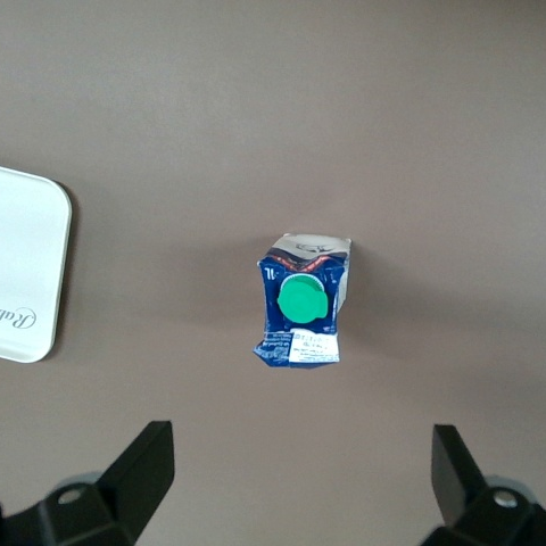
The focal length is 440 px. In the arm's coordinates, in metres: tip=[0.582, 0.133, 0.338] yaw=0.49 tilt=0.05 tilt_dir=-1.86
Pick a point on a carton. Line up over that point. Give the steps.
Carton: pixel (303, 314)
Spot straight below the gripper: (325, 332)
Offset right in the image ~ -0.014 m
Offset up in the image ~ 0.013 m
Image right, in the arm's axes = (cos(yaw), sin(yaw)) = (cos(0.49), sin(0.49)) = (0.882, 0.471)
Image up, in the arm's axes = (-sin(yaw), cos(yaw)) = (-0.471, 0.882)
Move = offset right * image right + offset up * image up = -0.014 * (0.882, 0.471) + 0.013 * (-0.471, 0.882) = (-0.018, 0.005) m
New position = tip + move = (0.582, 0.133) + (-0.018, 0.005) = (0.564, 0.138) m
Length of the move = sqrt((-0.018)**2 + 0.005**2) = 0.019 m
Lined up already (within 0.02 m)? 0.019 < 0.02, so yes
